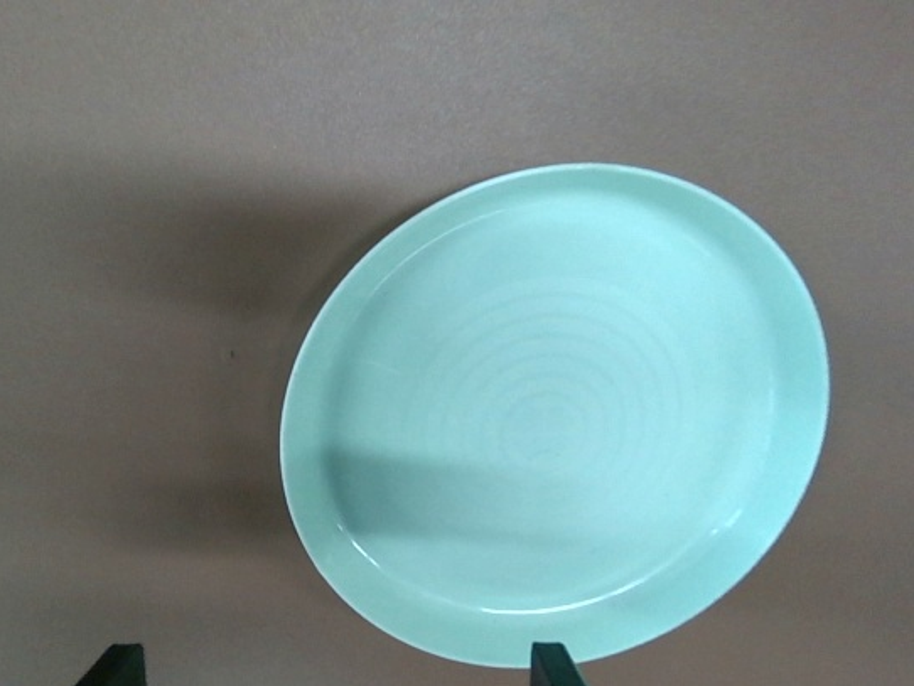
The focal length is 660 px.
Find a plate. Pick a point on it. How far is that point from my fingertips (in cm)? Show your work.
Where the fingertips would meet: at (338, 658), depth ≈ 16.4 cm
Plate: at (555, 400), depth ≈ 23.0 cm
Ahead = object depth - fingertip depth = 23.0 - 16.4 = 6.6 cm
Right of the fingertips ≈ 7.2 cm
Down from the fingertips ≈ -6.6 cm
Straight-line distance = √(ahead² + right² + down²) = √(6.6² + 7.2² + (-6.6)²) = 11.8 cm
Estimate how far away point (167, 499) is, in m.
0.239
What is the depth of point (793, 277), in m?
0.206
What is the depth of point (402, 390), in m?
0.226
